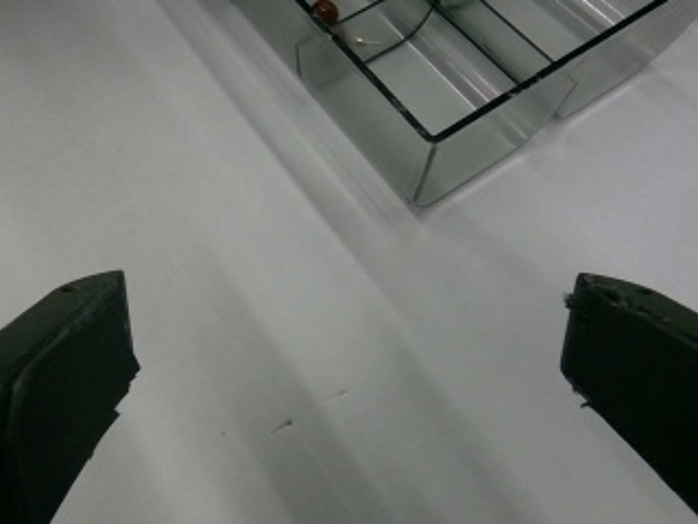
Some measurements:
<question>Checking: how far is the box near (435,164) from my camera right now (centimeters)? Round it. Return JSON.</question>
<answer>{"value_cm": 13}</answer>
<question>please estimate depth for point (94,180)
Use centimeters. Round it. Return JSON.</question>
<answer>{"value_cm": 16}</answer>
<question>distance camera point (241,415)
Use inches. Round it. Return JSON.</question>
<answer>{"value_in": 5}</answer>
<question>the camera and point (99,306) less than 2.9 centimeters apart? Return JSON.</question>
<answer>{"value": false}</answer>
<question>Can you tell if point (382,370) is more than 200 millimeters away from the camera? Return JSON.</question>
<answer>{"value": false}</answer>
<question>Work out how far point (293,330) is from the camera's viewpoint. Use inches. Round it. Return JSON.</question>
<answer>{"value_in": 6}</answer>
